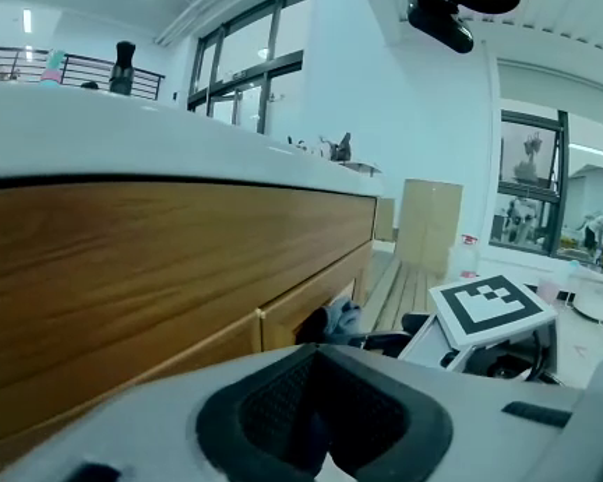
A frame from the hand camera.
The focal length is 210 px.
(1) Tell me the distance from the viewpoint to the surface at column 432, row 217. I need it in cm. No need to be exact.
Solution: around 195 cm
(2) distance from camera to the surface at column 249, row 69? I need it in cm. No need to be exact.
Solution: around 315 cm
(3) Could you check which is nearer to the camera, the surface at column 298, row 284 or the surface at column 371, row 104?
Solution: the surface at column 298, row 284
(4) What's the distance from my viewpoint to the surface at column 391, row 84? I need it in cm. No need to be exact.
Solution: around 193 cm
